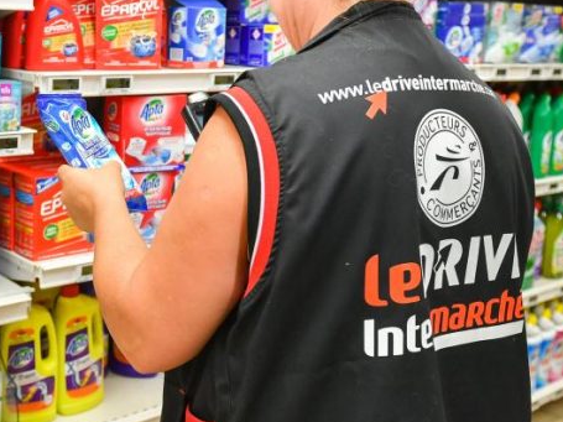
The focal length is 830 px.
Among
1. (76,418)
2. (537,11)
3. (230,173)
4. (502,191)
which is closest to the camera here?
(230,173)

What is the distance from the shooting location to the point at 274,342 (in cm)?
117

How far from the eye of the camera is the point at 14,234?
2388 millimetres

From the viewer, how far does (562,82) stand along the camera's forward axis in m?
4.68

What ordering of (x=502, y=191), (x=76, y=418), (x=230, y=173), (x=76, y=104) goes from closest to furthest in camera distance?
(x=230, y=173), (x=502, y=191), (x=76, y=104), (x=76, y=418)

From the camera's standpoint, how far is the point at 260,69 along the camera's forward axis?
1223 millimetres

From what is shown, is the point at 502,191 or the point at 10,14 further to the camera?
the point at 10,14

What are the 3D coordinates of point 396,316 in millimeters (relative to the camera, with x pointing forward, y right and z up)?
(1215, 162, -150)

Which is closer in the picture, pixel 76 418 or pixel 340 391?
pixel 340 391

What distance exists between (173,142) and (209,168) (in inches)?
60.8

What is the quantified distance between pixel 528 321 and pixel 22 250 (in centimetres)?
268

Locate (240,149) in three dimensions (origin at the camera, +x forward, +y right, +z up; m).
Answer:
(1.12, -0.06, 0.08)

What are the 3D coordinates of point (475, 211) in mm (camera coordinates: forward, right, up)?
(1295, 291, 1)

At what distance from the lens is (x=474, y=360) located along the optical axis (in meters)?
1.35

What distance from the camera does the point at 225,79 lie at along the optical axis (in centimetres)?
276

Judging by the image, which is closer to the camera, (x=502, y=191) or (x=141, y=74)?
(x=502, y=191)

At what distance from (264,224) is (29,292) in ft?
4.57

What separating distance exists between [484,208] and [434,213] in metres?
0.11

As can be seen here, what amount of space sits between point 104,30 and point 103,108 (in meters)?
0.49

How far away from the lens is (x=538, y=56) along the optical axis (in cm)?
396

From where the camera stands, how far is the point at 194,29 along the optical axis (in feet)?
8.66

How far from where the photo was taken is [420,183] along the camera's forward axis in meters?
1.21

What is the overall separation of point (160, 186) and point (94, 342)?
1.82 ft
